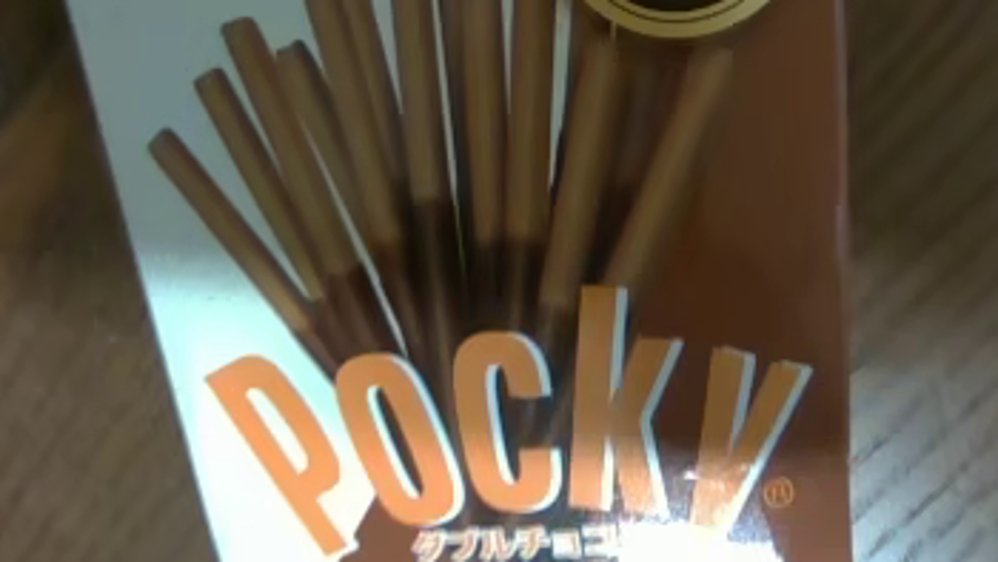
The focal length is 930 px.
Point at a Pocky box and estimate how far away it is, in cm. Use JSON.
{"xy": [466, 52], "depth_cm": 8.8}
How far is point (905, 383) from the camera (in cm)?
12.2
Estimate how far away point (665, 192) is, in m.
0.09
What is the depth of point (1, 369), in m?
0.13
